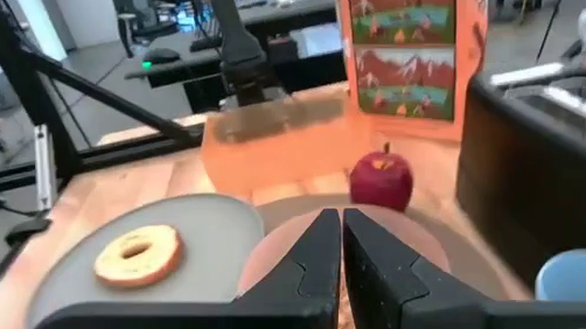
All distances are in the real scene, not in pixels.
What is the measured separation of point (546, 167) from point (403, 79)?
0.330 meters

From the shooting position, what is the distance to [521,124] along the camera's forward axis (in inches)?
12.14

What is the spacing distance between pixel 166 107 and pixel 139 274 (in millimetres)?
905

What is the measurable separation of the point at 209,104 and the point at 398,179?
97.9cm

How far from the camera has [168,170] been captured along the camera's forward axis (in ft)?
2.248

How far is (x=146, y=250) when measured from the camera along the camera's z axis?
1.556 ft

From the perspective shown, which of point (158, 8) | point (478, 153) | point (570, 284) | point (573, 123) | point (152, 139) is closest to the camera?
point (570, 284)

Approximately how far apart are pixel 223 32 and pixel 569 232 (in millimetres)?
592

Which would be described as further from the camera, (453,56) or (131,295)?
(453,56)

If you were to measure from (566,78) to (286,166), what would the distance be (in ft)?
1.168

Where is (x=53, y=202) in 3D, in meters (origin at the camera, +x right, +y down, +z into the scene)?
(-0.401, 0.063, 0.652)

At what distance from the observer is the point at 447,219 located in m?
0.440

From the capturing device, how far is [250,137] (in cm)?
72.2

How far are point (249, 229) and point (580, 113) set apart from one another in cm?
36.5

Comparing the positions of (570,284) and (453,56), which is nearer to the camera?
(570,284)

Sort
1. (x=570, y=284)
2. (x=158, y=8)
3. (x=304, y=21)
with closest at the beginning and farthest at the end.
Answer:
(x=570, y=284) < (x=304, y=21) < (x=158, y=8)

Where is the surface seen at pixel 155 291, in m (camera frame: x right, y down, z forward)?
(-0.148, 0.137, 0.420)

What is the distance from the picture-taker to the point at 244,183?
1.871 feet

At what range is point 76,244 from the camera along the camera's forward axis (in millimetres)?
512

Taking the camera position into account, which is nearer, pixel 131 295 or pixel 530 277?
pixel 530 277

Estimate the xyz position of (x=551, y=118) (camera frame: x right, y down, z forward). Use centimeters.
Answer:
(21.1, -3.8, 30.0)

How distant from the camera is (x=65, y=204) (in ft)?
2.104

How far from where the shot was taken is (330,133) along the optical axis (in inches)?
21.49
